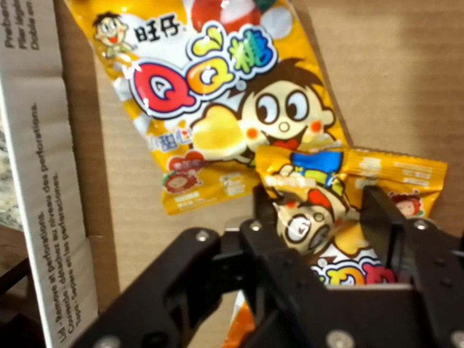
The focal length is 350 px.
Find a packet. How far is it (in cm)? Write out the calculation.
Location: (208, 61)
Edge pixels: (126, 111), (302, 27)
Size in the image = √((302 - 126)² + (111 - 27)²) = 195 px
Physical size ≈ 7.6 cm
Distance from the camera = focal length × physical size / size in the image = 350 × 7.6 / 195 = 13.6 cm
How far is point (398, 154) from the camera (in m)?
0.162
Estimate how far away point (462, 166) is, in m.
0.162
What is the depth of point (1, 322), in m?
1.176
